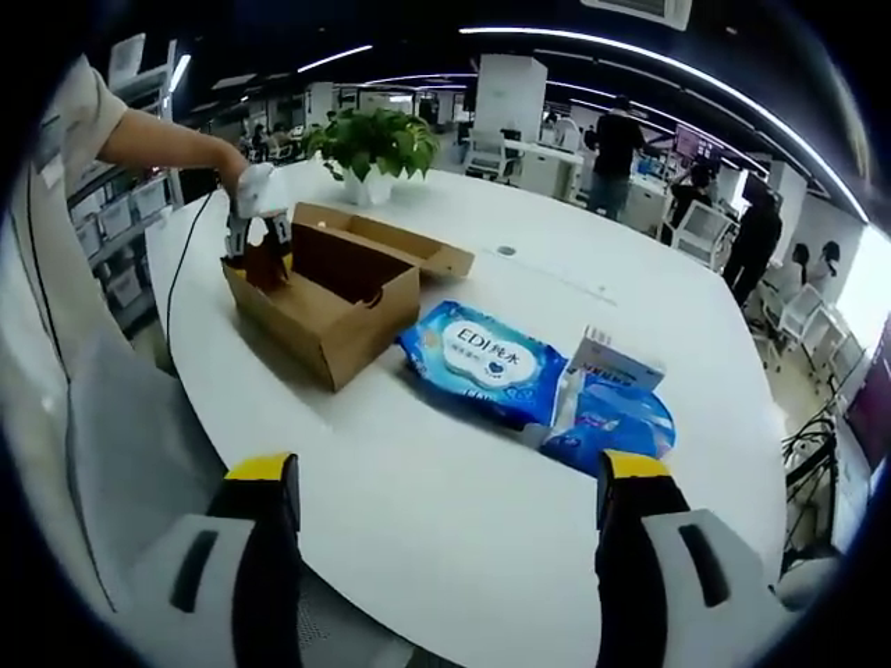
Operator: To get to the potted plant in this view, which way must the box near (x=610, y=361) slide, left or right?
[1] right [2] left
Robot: [2] left
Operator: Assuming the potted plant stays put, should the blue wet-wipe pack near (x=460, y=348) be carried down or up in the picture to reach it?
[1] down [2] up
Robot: [2] up
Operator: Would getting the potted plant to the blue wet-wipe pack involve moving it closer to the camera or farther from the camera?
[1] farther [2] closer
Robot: [2] closer
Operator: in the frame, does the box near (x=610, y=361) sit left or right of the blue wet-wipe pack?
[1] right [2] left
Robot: [1] right
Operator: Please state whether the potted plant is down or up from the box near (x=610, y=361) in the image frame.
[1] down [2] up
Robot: [2] up
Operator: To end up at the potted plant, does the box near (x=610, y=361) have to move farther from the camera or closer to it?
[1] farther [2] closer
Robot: [1] farther
